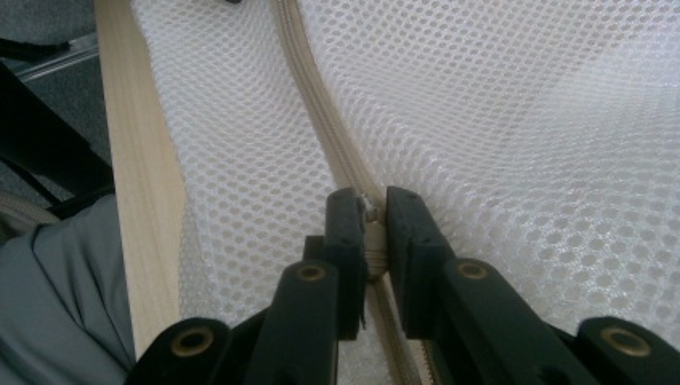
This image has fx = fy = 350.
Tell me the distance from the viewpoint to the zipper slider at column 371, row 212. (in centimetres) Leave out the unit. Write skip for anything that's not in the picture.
9.6

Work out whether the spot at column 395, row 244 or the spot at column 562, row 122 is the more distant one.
spot at column 562, row 122

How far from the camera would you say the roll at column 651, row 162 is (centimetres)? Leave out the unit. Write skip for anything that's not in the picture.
skip

